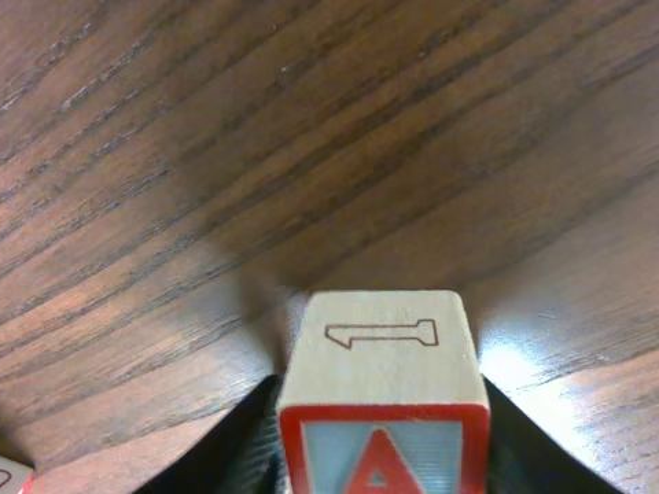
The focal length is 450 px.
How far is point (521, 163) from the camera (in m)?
0.077
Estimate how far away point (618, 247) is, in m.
0.083
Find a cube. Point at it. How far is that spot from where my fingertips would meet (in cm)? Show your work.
Where the fingertips would meet: pixel (368, 408), depth ≈ 9.5 cm
Cube: pixel (383, 405), depth ≈ 6.3 cm
Ahead = object depth - fingertip depth = 6.3 - 9.5 = -3.2 cm
Right of the fingertips ≈ 0.2 cm
Down from the fingertips ≈ -1.2 cm
Straight-line distance = sqrt(ahead^2 + right^2 + down^2) = sqrt((-3.2)^2 + 0.2^2 + (-1.2)^2) = 3.4 cm
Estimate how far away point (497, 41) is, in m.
0.069
